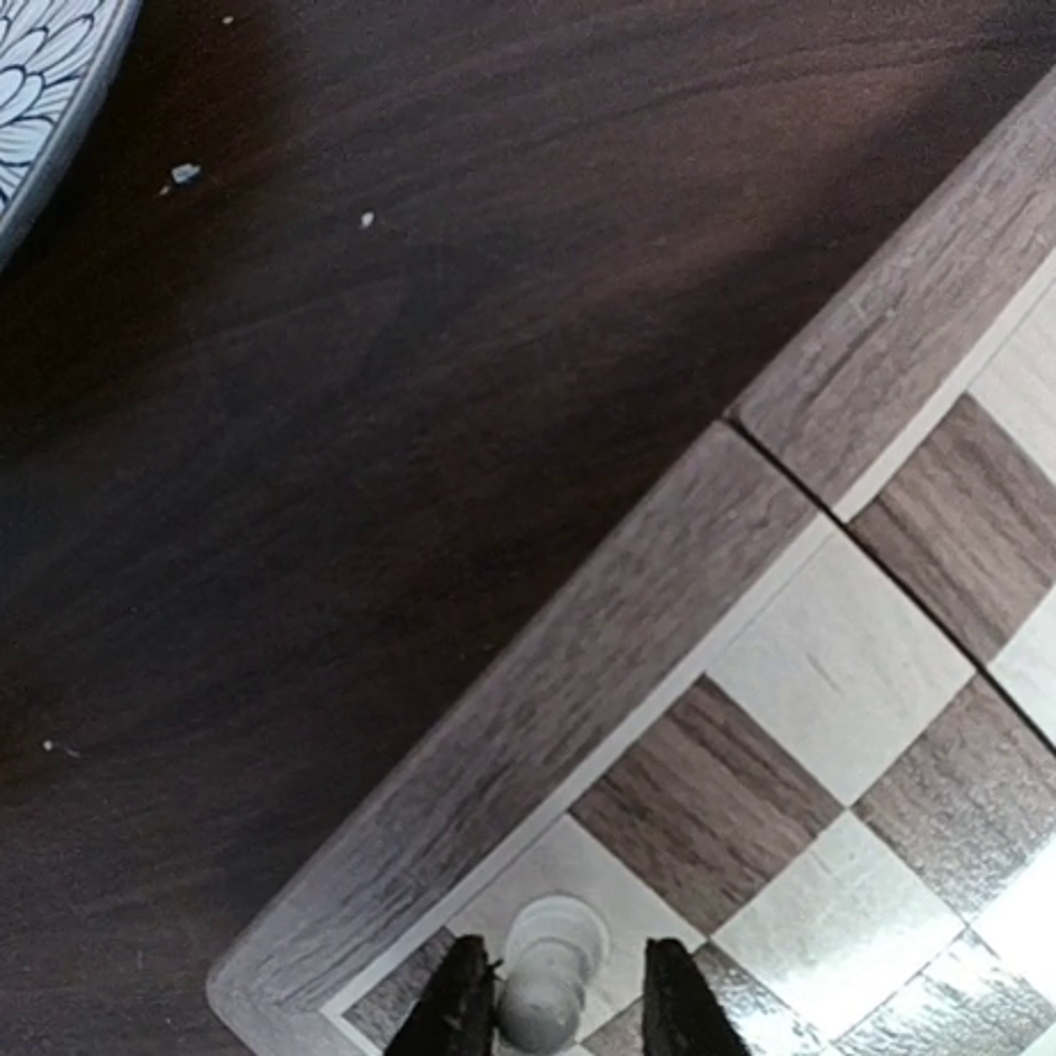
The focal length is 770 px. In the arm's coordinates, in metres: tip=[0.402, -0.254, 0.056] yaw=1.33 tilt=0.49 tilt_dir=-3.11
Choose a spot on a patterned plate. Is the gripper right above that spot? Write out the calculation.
Patterned plate: at (24, 67)
Going straight down, the gripper lands at: (588, 919)
Offset right in the picture ≈ -0.165 m
Offset up in the picture ≈ 0.202 m
Picture right, in the arm's axes = (cos(yaw), sin(yaw)) = (cos(1.33), sin(1.33)) = (0.238, 0.971)
Picture up, in the arm's axes = (-sin(yaw), cos(yaw)) = (-0.971, 0.238)
Move = offset right · picture right + offset up · picture up = -0.165 · (0.238, 0.971) + 0.202 · (-0.971, 0.238) = (-0.235, -0.112) m
Goal = tip + move = (0.402, -0.254) + (-0.235, -0.112) = (0.167, -0.366) m
Length of the move = √((-0.235)² + (-0.112)²) = 0.260 m
Lined up (within 0.02 m)? 0.260 ≥ 0.02, so no
